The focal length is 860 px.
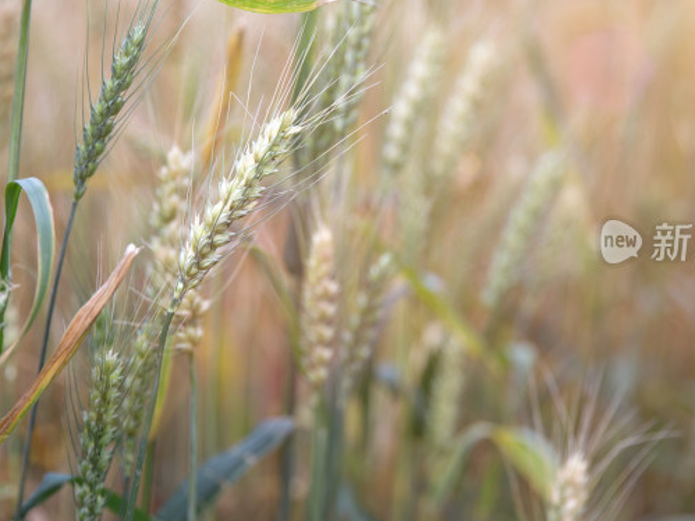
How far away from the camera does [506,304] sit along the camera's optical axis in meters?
1.22

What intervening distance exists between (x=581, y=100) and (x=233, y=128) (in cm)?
107

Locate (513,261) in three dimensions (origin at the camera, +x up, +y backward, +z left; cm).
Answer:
(0, -97, -19)

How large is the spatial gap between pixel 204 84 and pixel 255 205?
0.56 meters

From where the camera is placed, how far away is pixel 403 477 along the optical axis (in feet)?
3.48

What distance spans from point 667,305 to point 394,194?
68 cm

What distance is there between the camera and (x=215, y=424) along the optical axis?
1024mm

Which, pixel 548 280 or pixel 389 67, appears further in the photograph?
pixel 548 280

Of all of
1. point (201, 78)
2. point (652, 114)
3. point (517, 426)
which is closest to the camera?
point (201, 78)

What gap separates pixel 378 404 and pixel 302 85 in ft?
2.32

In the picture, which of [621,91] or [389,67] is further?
[621,91]

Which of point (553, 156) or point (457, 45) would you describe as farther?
point (457, 45)

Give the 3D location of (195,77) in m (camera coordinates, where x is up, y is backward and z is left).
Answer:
(0.22, -1.03, 0.18)

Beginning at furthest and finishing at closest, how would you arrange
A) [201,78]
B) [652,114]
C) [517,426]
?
[652,114] → [517,426] → [201,78]

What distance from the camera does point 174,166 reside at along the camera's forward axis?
0.59 meters

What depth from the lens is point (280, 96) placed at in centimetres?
62

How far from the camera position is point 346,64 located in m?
0.68

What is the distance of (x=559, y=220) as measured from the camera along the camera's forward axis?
3.84 feet

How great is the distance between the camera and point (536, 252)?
113cm

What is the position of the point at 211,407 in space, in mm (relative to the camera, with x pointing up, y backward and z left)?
(-162, -951, 151)

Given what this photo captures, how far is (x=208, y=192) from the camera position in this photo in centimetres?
54

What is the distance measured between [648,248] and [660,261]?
0.10 ft

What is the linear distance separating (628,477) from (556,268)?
351 millimetres
